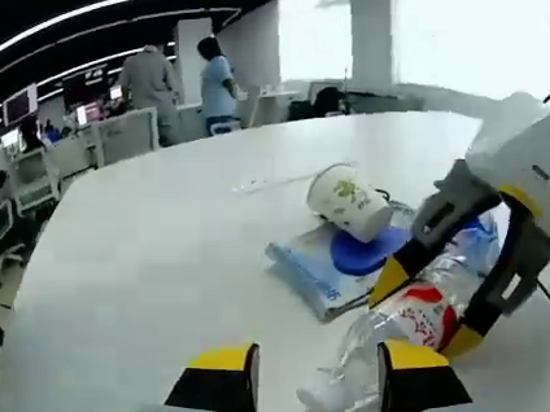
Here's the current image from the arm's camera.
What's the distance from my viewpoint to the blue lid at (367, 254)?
The camera is 0.283 m from the blue lid at (367, 254).
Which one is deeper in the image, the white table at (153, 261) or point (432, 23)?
Point (432, 23) sits farther back.
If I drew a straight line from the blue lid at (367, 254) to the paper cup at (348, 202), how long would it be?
Close to 0.061 m.
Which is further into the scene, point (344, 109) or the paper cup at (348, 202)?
Looks like point (344, 109).
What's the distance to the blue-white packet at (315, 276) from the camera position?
Its depth is about 0.265 m.
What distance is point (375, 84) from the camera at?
Close to 2.837 m.
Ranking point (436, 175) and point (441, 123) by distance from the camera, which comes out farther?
Point (441, 123), I'd say.
